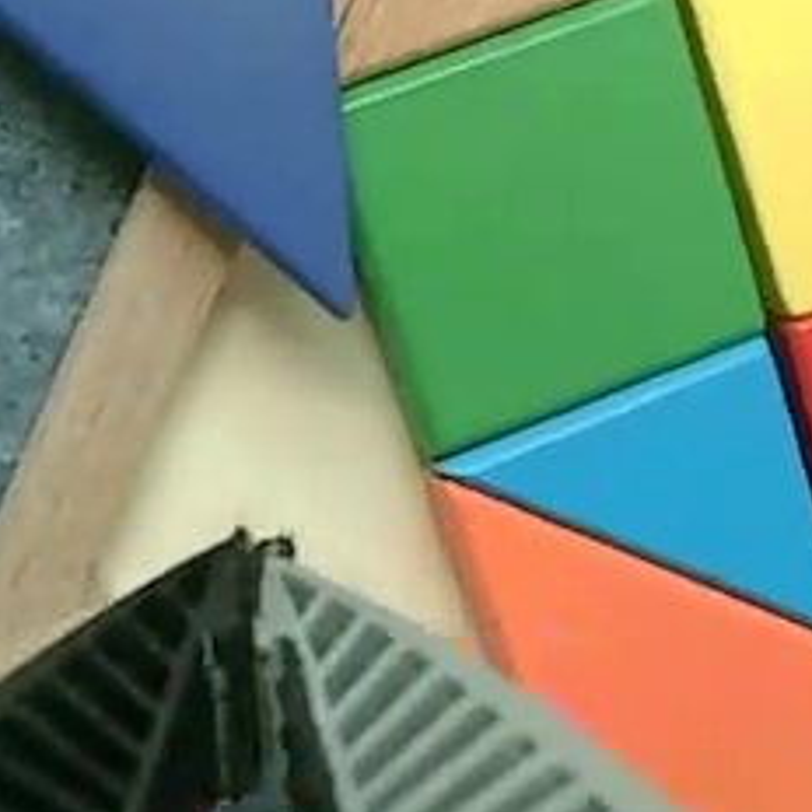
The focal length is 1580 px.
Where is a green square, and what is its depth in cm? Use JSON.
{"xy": [547, 215], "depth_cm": 14.6}
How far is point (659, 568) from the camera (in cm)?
15.5
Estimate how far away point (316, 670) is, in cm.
11.5
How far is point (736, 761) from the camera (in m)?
0.161
